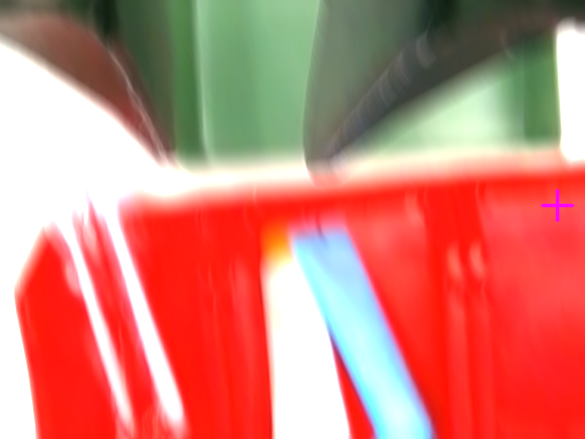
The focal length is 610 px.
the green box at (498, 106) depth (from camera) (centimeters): 36.1
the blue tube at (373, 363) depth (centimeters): 33.3
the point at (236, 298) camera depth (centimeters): 31.6
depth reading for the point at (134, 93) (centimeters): 9.3
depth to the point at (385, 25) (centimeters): 8.5
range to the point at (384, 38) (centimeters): 8.6
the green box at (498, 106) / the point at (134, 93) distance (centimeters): 30.7
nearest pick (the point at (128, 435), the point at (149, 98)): point at (149, 98)
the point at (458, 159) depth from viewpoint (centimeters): 36.7
